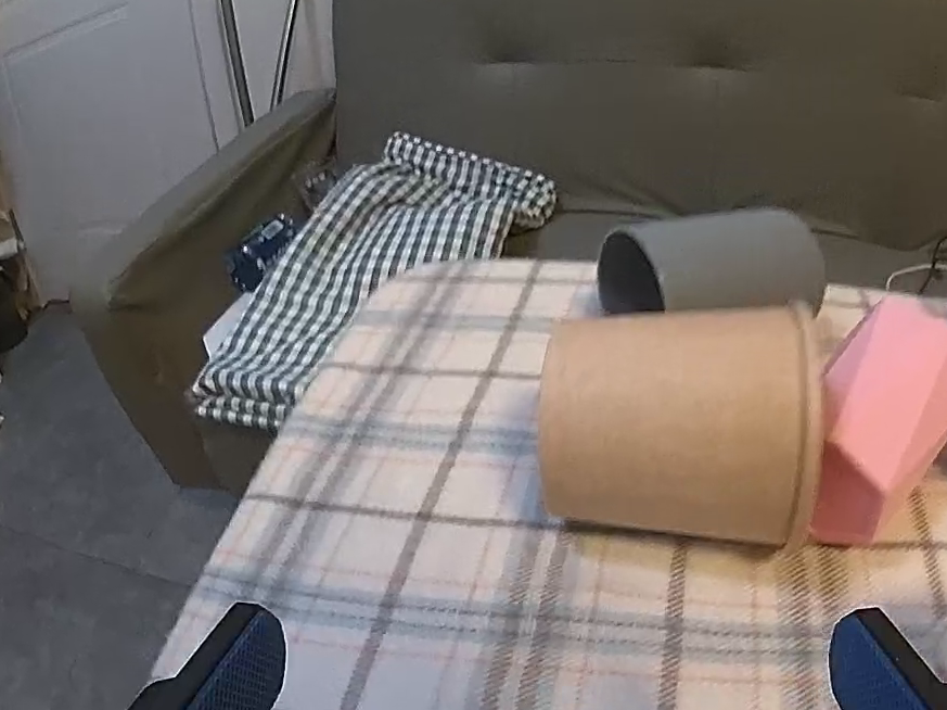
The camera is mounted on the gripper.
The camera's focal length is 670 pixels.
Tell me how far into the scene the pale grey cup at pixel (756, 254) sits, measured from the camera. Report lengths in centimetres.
Around 29.7 centimetres.
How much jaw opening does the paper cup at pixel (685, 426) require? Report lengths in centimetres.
Around 8.8 centimetres.
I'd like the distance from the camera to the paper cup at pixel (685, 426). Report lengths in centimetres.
Around 20.1 centimetres.
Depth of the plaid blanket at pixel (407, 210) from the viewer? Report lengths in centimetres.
Around 80.1 centimetres.
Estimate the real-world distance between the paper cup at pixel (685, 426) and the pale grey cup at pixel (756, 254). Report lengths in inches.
Around 5.4 inches.
